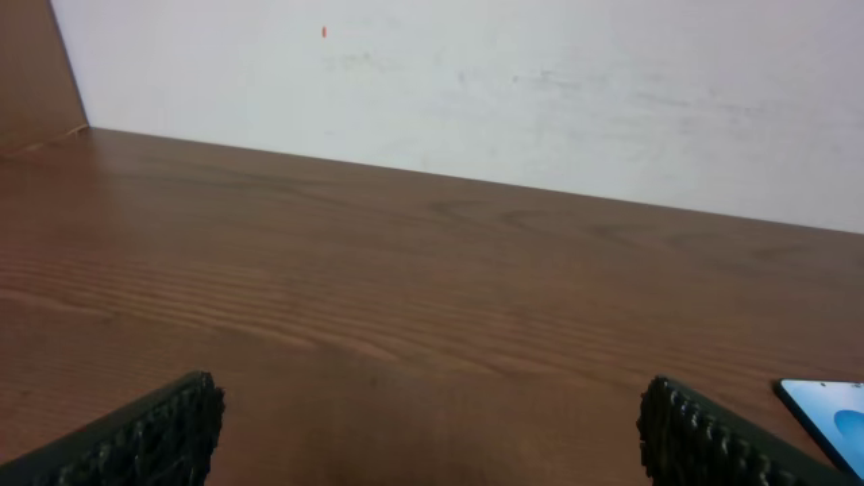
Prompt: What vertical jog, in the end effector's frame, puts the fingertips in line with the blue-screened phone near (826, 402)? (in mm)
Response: 170 down

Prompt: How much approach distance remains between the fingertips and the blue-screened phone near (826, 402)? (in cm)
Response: 16.1

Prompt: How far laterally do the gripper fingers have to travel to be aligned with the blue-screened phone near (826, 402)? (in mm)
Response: 283 right

